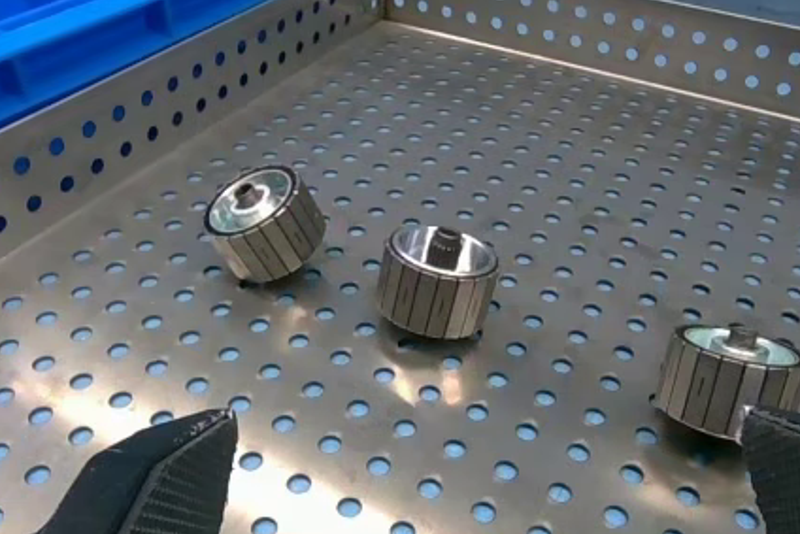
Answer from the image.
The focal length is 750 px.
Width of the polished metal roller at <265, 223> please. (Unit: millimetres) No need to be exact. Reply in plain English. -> Looks like 38 millimetres.
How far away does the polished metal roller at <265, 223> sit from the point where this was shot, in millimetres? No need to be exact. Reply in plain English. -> I'd say 247 millimetres.
